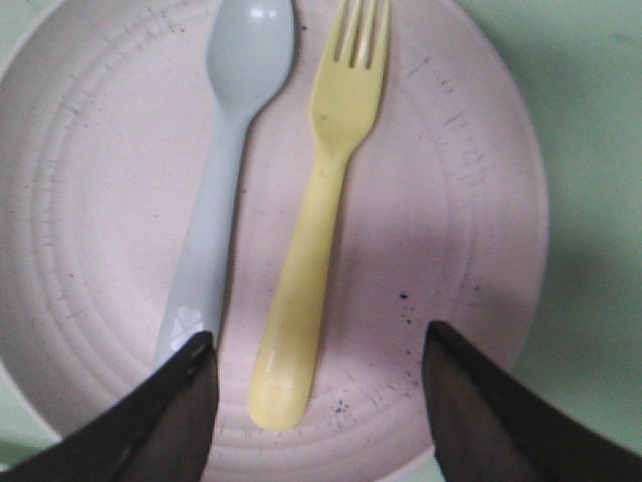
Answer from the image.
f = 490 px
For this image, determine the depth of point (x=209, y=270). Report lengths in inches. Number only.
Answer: 7.2
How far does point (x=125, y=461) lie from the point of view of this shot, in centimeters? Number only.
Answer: 6.6
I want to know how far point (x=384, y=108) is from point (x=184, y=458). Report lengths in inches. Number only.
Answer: 5.6
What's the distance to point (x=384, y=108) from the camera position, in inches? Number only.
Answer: 7.4
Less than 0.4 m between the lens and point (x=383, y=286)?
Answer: Yes
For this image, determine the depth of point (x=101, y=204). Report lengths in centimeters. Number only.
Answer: 19.2
